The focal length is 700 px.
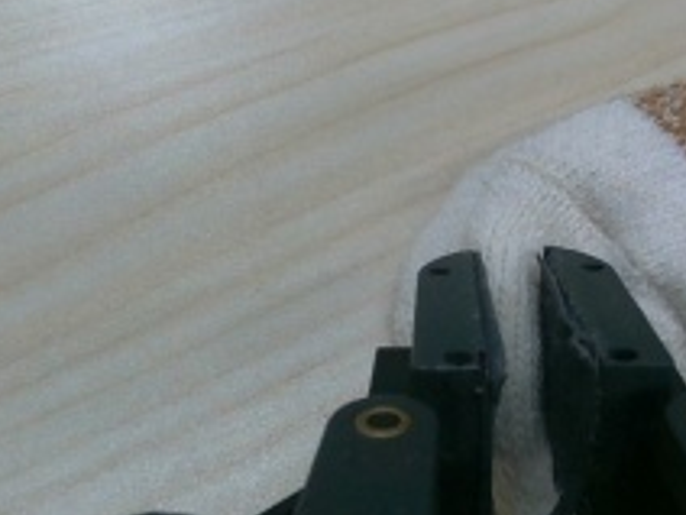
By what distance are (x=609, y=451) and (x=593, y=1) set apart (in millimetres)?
128

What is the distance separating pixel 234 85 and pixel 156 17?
1.00 inches

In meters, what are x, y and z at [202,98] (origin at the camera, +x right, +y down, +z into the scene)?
(-0.028, -0.032, 0.149)

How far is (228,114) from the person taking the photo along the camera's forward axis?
5.80 inches

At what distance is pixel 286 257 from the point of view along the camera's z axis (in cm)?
13.2

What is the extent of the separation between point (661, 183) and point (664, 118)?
2.6 centimetres

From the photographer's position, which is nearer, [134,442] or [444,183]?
[134,442]

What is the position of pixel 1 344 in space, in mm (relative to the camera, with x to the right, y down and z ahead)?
(-55, 14, 126)

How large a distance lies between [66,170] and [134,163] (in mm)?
12

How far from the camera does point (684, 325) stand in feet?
0.350

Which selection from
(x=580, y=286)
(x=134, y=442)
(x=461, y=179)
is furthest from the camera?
(x=461, y=179)

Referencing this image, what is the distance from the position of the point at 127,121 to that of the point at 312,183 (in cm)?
3.9

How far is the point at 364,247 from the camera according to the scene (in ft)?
0.436

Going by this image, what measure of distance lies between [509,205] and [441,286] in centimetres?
2.9

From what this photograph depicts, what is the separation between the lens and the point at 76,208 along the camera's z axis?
0.451ft

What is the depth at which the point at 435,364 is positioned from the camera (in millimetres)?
74

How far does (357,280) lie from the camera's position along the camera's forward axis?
13.0cm

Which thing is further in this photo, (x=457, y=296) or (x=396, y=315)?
(x=396, y=315)

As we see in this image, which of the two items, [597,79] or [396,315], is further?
[597,79]

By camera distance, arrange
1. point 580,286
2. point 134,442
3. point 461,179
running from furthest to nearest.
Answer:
point 461,179 → point 134,442 → point 580,286

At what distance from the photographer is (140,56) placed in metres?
0.154

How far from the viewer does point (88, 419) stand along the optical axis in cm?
11.9

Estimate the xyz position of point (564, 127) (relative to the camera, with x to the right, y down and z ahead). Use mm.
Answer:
(44, -26, 135)
